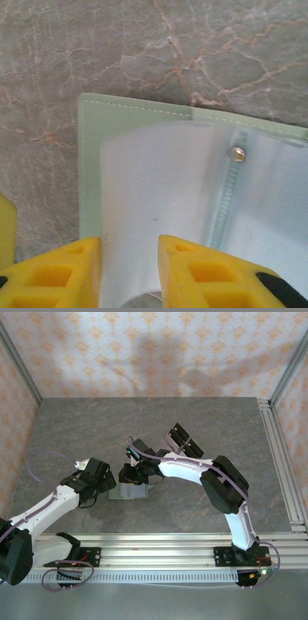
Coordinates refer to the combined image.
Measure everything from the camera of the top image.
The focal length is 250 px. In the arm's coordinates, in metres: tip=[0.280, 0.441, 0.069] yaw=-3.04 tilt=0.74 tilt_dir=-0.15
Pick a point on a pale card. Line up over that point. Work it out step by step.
Pale card: pixel (144, 192)
Spot straight below the gripper: (187, 203)
Error right in the image ≈ -0.024 m
Error up in the image ≈ -0.001 m
Image right, in the arm's axes = (cos(yaw), sin(yaw)) = (cos(-3.04), sin(-3.04)) = (-0.995, -0.101)
Image up, in the arm's axes = (-sin(yaw), cos(yaw)) = (0.101, -0.995)
Move = error right · image right + error up · image up = -0.024 · (-0.995, -0.101) + (-0.001) · (0.101, -0.995) = (0.024, 0.003) m
New position = tip + move = (0.280, 0.441) + (0.024, 0.003) = (0.304, 0.444) m
Distance to move = √(0.024² + 0.003²) = 0.024 m
Lined up to begin with (within 0.02 m)? 0.024 ≥ 0.02, so no
